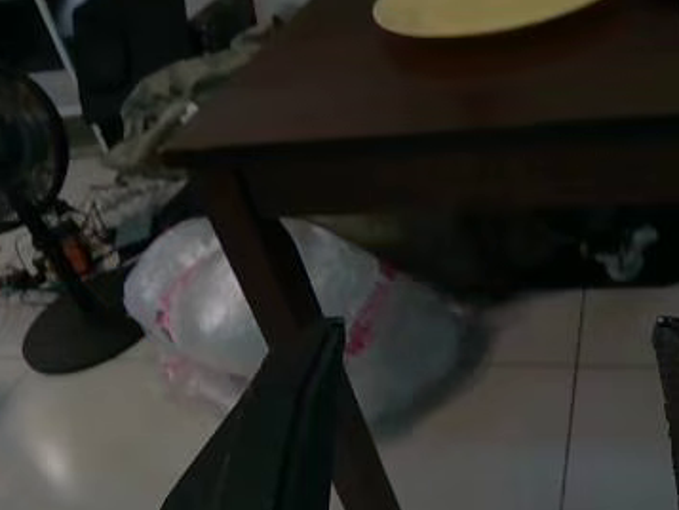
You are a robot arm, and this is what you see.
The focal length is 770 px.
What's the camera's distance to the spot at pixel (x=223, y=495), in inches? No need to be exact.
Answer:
~3 in.
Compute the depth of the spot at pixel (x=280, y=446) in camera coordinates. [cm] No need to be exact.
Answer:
~8 cm.
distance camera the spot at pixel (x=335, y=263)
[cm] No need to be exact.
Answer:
~126 cm.
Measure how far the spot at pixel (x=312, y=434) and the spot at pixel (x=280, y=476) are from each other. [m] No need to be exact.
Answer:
~0.01 m.
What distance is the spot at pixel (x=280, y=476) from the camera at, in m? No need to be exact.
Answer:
~0.08 m.
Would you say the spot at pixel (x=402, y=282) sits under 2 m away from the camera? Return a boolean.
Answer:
True
